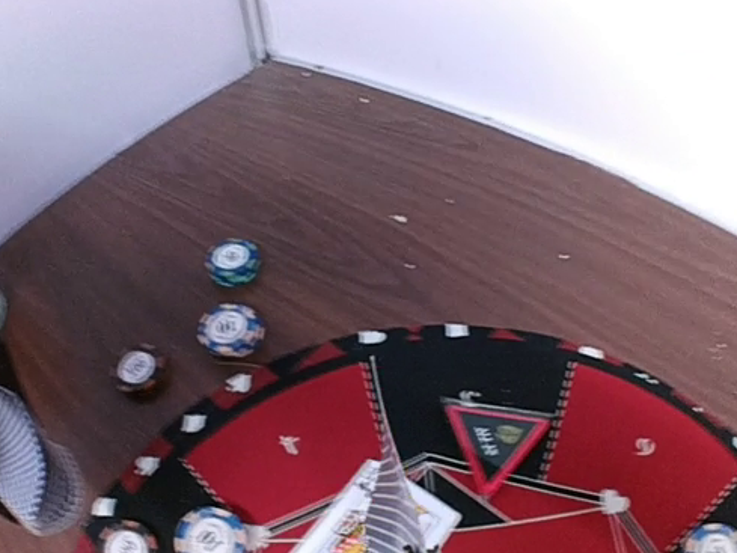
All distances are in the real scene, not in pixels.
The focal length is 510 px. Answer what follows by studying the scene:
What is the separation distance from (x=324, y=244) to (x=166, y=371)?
0.16 m

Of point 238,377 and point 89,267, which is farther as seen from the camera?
point 89,267

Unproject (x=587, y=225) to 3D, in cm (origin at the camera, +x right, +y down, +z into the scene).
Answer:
(18.6, -4.5, 40.8)

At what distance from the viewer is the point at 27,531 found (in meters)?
0.27

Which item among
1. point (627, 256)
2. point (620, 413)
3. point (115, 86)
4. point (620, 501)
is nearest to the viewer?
point (620, 501)

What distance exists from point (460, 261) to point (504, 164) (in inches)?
5.40

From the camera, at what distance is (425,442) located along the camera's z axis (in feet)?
0.96

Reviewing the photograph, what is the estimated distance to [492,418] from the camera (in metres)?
0.29

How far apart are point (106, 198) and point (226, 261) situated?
0.21m

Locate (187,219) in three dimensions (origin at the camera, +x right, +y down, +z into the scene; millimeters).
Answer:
(-168, -54, 455)

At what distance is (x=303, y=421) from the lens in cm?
30.9

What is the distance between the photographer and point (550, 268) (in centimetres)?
37.8

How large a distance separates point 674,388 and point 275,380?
0.27m

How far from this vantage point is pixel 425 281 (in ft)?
1.25

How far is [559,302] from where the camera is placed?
35.6cm

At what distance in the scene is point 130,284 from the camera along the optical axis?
0.41 meters

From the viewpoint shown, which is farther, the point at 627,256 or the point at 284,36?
the point at 284,36

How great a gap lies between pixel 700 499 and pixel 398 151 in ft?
1.31

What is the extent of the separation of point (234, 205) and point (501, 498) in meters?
0.34

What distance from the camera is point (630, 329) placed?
0.33m

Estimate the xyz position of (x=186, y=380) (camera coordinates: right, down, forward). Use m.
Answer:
(-0.128, 0.071, 0.338)

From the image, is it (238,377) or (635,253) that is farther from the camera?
(635,253)

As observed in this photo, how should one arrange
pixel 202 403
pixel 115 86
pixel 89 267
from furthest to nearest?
pixel 115 86
pixel 89 267
pixel 202 403
